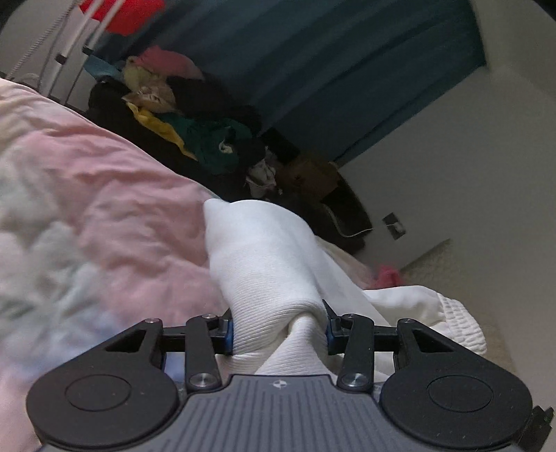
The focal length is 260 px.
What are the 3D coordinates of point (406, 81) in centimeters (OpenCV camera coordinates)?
(94.7, -120.1, 150.4)

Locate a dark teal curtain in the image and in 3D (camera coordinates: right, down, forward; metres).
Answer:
[348, 70], at (0.432, -1.090, 1.347)

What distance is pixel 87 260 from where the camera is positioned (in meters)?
0.254

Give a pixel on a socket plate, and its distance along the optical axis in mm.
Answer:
[394,223], 1667 mm

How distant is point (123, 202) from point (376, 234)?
1670mm

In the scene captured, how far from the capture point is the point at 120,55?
0.818m

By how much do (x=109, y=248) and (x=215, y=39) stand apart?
127.0cm

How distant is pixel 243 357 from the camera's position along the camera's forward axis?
110mm

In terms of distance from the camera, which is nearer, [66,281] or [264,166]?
[66,281]

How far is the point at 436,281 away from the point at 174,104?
61.68 inches

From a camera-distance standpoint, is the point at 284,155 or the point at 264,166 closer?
the point at 264,166

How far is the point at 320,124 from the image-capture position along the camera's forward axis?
64.65 inches

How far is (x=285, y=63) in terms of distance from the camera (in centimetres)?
122.8

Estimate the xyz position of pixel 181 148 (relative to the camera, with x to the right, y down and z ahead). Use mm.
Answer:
(-377, -358, 898)

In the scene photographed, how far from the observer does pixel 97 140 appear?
0.316m

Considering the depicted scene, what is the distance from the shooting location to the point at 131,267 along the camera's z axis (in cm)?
30.1

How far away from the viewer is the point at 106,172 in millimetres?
316

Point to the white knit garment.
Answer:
(264, 264)

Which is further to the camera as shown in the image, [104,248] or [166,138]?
[166,138]

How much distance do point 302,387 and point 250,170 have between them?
3.895 feet
